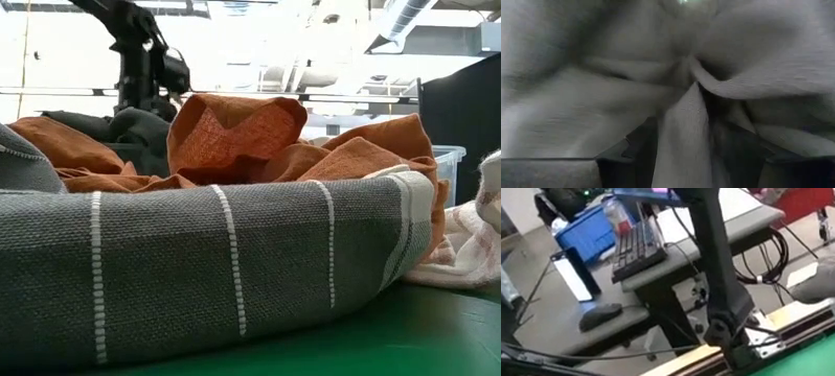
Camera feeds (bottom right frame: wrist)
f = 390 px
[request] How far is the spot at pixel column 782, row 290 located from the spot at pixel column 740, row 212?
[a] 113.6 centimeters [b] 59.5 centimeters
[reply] b
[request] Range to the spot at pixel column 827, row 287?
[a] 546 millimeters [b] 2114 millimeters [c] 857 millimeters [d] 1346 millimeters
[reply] a
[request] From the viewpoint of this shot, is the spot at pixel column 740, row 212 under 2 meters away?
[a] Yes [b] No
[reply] a
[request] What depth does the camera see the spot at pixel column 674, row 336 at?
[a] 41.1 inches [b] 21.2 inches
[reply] a
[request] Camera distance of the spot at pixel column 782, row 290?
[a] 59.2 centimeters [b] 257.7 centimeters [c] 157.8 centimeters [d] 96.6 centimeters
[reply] c
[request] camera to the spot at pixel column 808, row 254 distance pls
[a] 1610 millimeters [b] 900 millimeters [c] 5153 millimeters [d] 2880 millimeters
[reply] d
